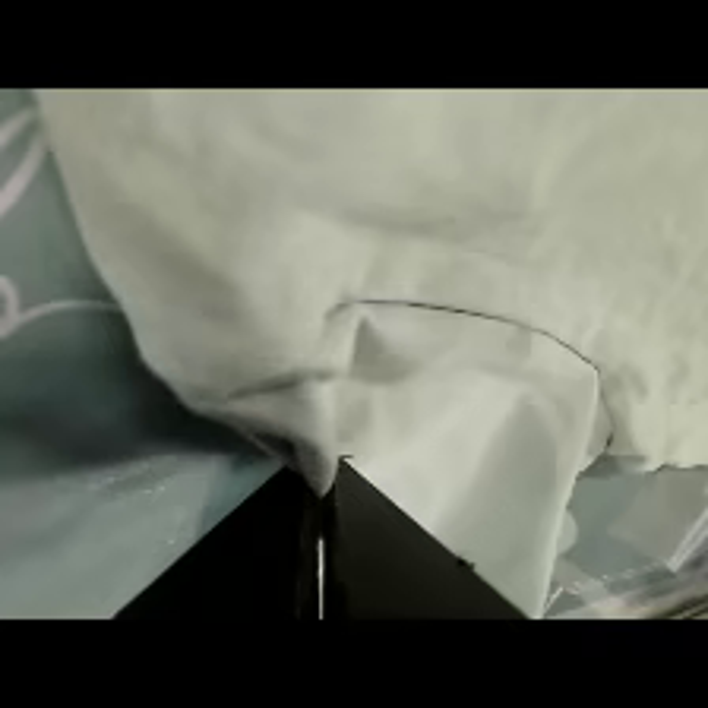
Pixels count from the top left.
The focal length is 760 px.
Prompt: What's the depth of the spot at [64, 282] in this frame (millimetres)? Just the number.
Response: 117

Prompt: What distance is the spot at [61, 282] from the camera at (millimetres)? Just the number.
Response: 117

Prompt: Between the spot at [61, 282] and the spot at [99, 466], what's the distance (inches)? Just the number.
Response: 1.6

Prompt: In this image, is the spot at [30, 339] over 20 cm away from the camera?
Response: no

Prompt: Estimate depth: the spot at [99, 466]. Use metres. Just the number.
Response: 0.141

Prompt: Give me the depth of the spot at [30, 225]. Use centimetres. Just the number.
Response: 10.9

